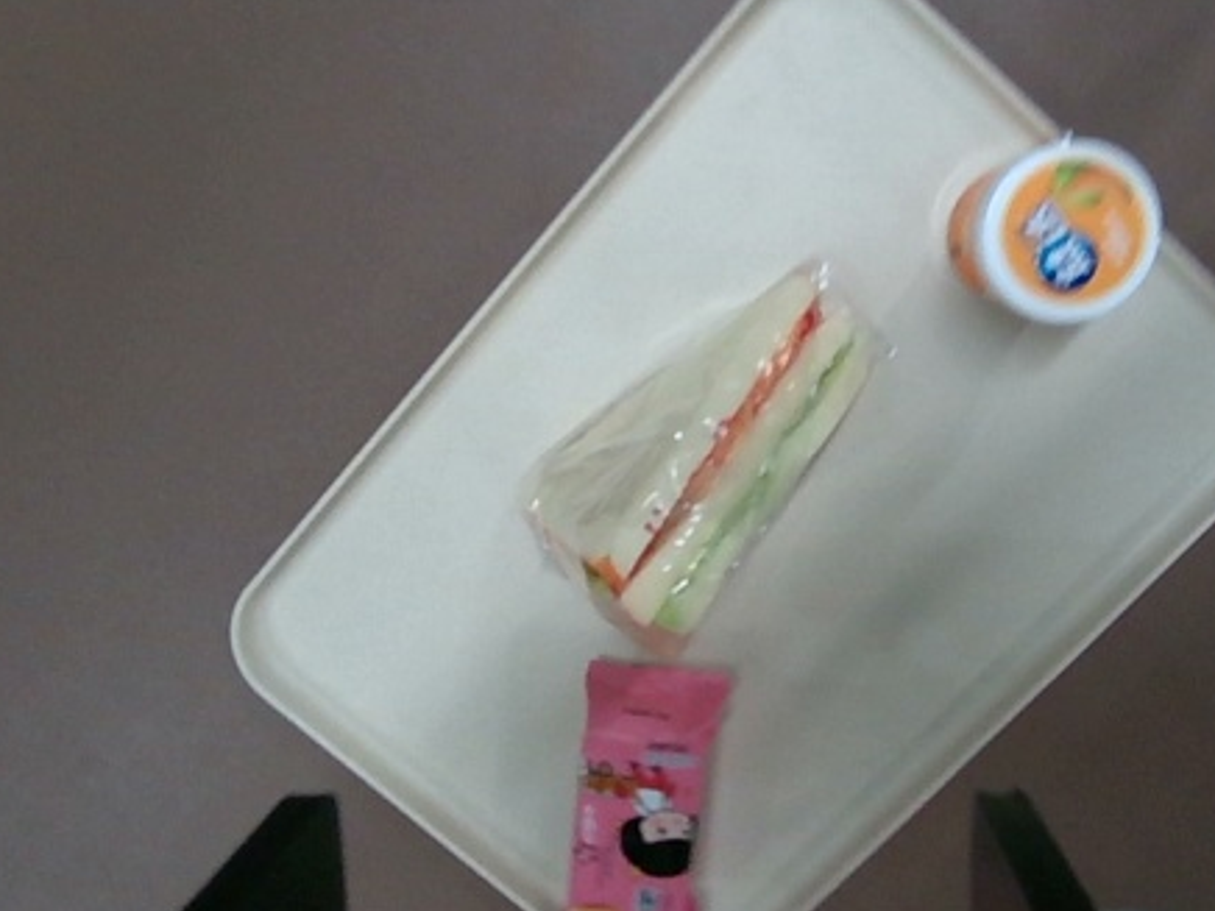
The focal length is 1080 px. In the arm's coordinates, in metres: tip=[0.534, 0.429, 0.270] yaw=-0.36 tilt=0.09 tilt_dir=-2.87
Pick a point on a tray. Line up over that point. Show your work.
Tray: at (388, 600)
Going straight down, the gripper lands at: (757, 458)
Gap right in the picture ≈ -0.156 m
Gap up in the picture ≈ -0.064 m
Picture right, in the arm's axes = (cos(yaw), sin(yaw)) = (cos(-0.36), sin(-0.36)) = (0.936, -0.352)
Picture up, in the arm's axes = (-sin(yaw), cos(yaw)) = (0.352, 0.936)
Move = gap right × picture right + gap up × picture up = -0.156 × (0.936, -0.352) + (-0.064) × (0.352, 0.936) = (-0.169, -0.005) m
New position = tip + move = (0.534, 0.429) + (-0.169, -0.005) = (0.365, 0.424) m
Distance to move = √((-0.169)² + (-0.005)²) = 0.169 m
Lined up to begin with (within 0.02 m)? 0.169 ≥ 0.02, so no
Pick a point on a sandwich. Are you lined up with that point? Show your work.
Sandwich: at (706, 455)
Going straight down, the gripper lands at: (757, 458)
Gap right in the picture ≈ -0.019 m
Gap up in the picture ≈ 0.001 m
Picture right, in the arm's axes = (cos(yaw), sin(yaw)) = (cos(-0.36), sin(-0.36)) = (0.936, -0.352)
Picture up, in the arm's axes = (-sin(yaw), cos(yaw)) = (0.352, 0.936)
Move = gap right × picture right + gap up × picture up = -0.019 × (0.936, -0.352) + 0.001 × (0.352, 0.936) = (-0.017, 0.008) m
New position = tip + move = (0.534, 0.429) + (-0.017, 0.008) = (0.517, 0.437) m
Distance to move = √((-0.017)² + 0.008²) = 0.019 m
Lined up (within 0.02 m)? 0.019 < 0.02, so yes
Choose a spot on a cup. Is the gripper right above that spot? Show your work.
Cup: at (1054, 232)
Going straight down, the gripper lands at: (757, 458)
Gap right in the picture ≈ 0.095 m
Gap up in the picture ≈ 0.080 m
Picture right, in the arm's axes = (cos(yaw), sin(yaw)) = (cos(-0.36), sin(-0.36)) = (0.936, -0.352)
Picture up, in the arm's axes = (-sin(yaw), cos(yaw)) = (0.352, 0.936)
Move = gap right × picture right + gap up × picture up = 0.095 × (0.936, -0.352) + 0.080 × (0.352, 0.936) = (0.117, 0.041) m
New position = tip + move = (0.534, 0.429) + (0.117, 0.041) = (0.651, 0.470) m
Distance to move = √(0.117² + 0.041²) = 0.124 m
Lined up (within 0.02 m)? 0.124 ≥ 0.02, so no
